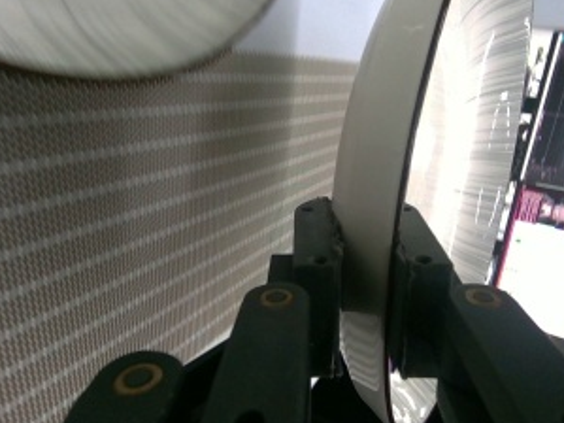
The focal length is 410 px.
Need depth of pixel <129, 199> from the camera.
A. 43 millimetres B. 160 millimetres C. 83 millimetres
B. 160 millimetres

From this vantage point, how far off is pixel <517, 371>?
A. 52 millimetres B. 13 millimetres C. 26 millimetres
A. 52 millimetres

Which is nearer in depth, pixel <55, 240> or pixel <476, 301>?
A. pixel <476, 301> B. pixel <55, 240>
A. pixel <476, 301>

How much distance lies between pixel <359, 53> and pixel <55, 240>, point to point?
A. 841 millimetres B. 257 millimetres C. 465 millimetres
B. 257 millimetres

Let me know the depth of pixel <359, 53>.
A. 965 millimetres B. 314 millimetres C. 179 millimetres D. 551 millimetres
B. 314 millimetres

